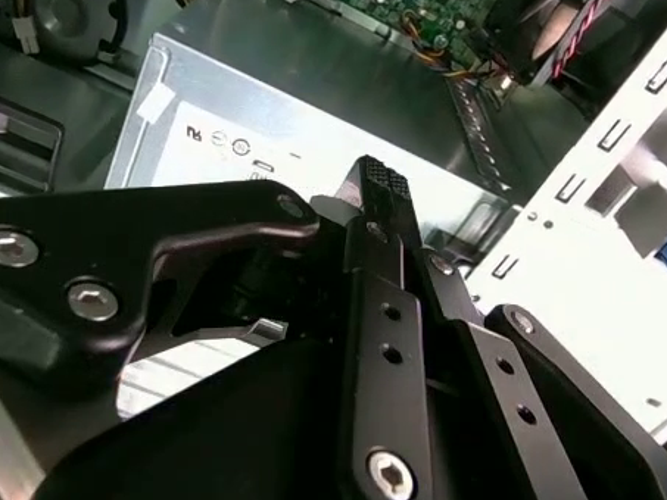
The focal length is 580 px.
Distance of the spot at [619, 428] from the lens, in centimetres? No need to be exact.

10 centimetres.

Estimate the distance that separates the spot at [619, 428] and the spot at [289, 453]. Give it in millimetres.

Roughly 60 millimetres in a straight line.

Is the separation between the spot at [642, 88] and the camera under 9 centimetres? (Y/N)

N.

